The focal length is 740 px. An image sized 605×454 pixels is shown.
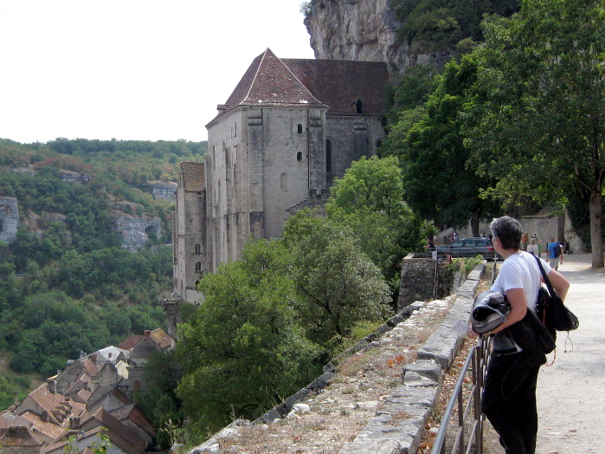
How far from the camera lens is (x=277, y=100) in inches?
1783

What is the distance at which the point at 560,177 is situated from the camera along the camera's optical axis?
890 inches

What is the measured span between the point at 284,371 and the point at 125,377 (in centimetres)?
3951

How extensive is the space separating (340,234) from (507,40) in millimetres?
8322

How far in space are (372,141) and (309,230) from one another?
22.6 metres

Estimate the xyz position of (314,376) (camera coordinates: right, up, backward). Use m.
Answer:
(0.34, -4.25, -21.09)

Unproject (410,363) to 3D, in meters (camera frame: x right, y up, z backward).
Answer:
(1.14, -1.44, -7.86)

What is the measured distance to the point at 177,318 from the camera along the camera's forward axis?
51.2 metres

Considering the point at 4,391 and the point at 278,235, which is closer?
the point at 278,235

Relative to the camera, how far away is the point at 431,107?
34837mm

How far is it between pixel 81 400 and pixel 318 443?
55.5 meters

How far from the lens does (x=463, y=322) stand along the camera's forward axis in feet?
27.5

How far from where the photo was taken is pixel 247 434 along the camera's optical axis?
7136mm

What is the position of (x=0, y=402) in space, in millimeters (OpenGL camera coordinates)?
(-28487, -16529, -69042)

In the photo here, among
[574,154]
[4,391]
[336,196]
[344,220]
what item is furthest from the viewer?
[4,391]

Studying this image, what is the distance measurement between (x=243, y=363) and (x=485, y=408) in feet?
61.0

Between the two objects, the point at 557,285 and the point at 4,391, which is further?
the point at 4,391

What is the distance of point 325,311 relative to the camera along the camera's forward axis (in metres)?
25.0

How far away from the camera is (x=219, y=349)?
2456cm

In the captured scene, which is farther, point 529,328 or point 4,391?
point 4,391

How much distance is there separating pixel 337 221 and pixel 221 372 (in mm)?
10517

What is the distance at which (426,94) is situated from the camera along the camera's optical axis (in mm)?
45209

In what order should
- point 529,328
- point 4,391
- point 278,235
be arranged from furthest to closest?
point 4,391, point 278,235, point 529,328
